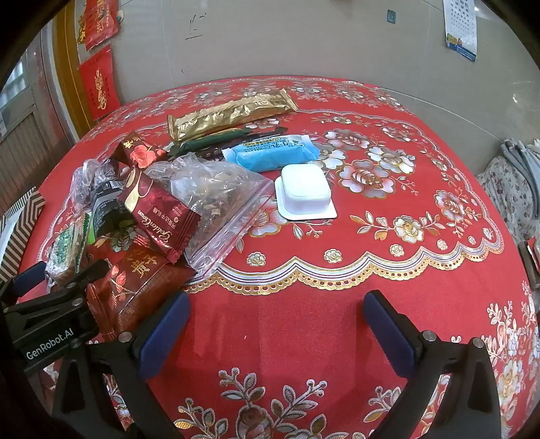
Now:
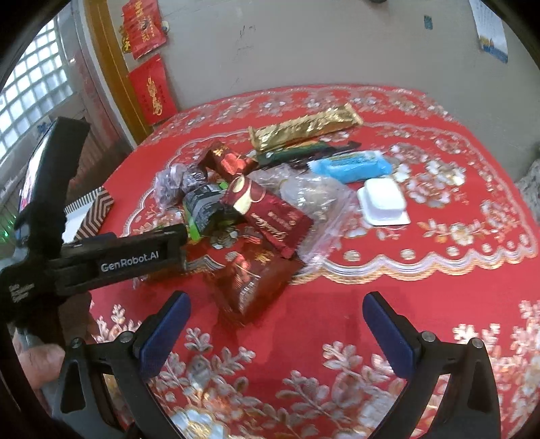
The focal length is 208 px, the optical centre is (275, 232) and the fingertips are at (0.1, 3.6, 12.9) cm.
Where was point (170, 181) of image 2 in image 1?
[83, 178]
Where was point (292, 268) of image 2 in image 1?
[180, 275]
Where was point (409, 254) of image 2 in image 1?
[335, 256]
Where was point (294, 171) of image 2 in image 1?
[201, 160]
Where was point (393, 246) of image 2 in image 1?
[313, 245]
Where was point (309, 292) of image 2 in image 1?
[200, 305]
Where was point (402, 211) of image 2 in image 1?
[327, 202]
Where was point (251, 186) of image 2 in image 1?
[140, 179]
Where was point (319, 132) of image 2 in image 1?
[245, 119]
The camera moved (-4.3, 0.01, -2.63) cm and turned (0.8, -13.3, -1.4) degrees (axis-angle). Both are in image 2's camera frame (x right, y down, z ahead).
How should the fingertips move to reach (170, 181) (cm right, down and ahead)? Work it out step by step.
Match in image 1: (83, 178)
Lens distortion: too large to triangulate
Estimated depth ≈ 21.8 cm
Right of the camera ≈ -12.4 cm
Down from the camera ≈ -6.0 cm
Offset = (right, down, depth) − fingertips = (-12.4, -6.0, 21.8) − (0.1, 3.6, 12.9) = (-12.5, -9.6, 8.9) cm
Between the fingers? no
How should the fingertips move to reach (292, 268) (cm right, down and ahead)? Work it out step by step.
Match in image 1: (180, 275)
Lens distortion: too large to triangulate
Estimated depth ≈ 14.8 cm
Right of the camera = (x − centre x) × depth ÷ focal length = (292 − 275) × 14.8 ÷ 208 = 1.2 cm
Down from the camera = (y − centre y) × depth ÷ focal length = (268 − 232) × 14.8 ÷ 208 = 2.6 cm
Offset = (right, down, depth) − fingertips = (1.2, 2.6, 14.8) − (0.1, 3.6, 12.9) = (1.1, -1.0, 1.9) cm
Between the fingers? no
